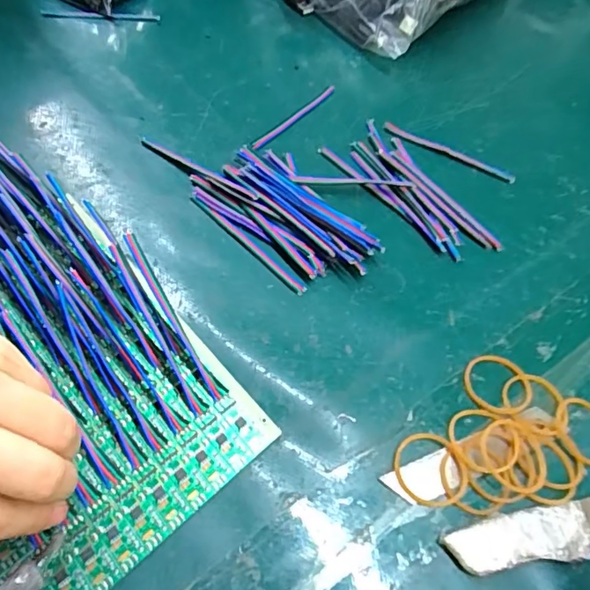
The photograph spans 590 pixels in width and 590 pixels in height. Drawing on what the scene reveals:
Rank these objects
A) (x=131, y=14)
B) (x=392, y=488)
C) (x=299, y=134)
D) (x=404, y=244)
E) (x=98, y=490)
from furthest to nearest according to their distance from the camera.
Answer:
(x=131, y=14) → (x=299, y=134) → (x=404, y=244) → (x=392, y=488) → (x=98, y=490)

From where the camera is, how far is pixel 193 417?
9.34 inches

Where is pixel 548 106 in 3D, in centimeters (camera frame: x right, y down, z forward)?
(20.3, -15.5, 41.8)

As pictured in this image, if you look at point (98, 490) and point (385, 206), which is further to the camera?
point (385, 206)

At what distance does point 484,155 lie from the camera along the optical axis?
1.221 feet

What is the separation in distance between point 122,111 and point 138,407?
0.223 m

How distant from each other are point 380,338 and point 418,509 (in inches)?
3.40

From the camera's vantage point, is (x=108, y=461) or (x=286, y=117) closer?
(x=108, y=461)

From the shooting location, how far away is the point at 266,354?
262 mm

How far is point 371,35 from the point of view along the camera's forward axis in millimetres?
413

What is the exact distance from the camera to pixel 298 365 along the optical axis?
0.854 ft

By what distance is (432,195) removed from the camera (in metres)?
0.339

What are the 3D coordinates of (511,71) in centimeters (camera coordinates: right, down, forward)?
(18.0, -19.0, 43.1)

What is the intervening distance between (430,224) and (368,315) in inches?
3.21

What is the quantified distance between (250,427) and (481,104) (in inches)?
12.69

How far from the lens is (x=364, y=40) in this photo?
421mm

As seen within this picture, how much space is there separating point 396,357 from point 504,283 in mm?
90

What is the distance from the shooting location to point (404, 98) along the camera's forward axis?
397mm

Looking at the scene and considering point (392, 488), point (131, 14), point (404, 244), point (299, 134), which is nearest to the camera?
point (392, 488)

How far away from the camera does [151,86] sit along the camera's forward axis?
0.364 meters

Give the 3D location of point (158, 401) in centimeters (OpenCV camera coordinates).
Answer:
(-6.8, 5.2, 23.8)

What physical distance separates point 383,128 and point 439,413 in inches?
8.50

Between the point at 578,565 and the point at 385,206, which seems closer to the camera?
the point at 578,565
